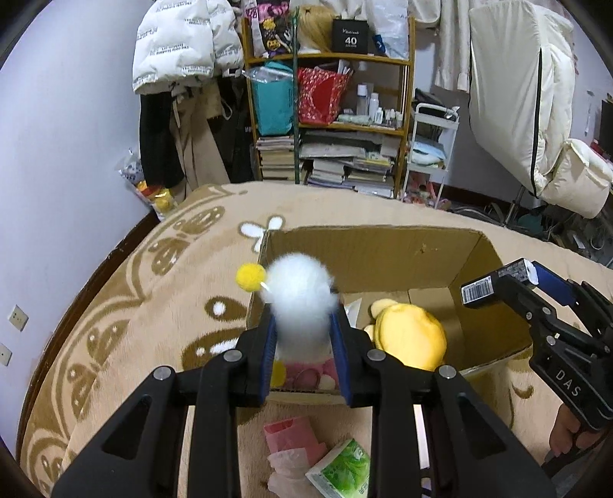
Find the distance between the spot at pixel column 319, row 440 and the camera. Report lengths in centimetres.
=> 17.6
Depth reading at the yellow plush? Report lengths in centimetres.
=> 20.6
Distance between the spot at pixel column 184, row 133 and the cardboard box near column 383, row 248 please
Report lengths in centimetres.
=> 99.4
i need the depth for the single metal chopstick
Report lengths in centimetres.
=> not visible
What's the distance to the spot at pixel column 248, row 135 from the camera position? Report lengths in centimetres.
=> 101.9
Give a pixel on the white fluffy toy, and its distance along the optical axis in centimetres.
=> column 298, row 290, 10.8 cm
